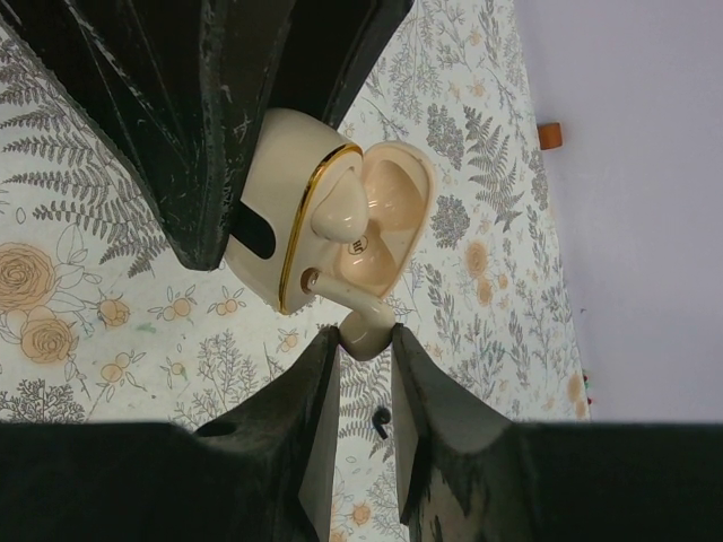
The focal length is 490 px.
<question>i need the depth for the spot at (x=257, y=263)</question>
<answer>approximately 125 millimetres</answer>
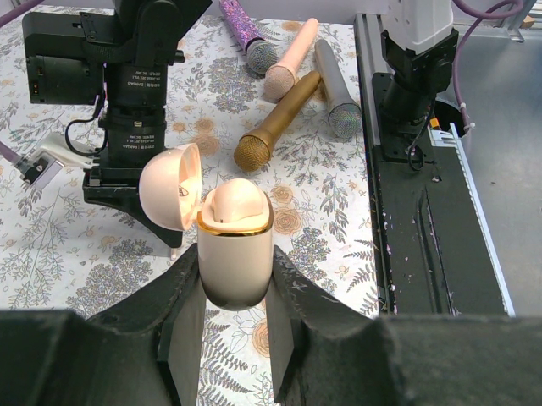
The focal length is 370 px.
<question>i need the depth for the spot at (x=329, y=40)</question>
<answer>approximately 711 millimetres</answer>
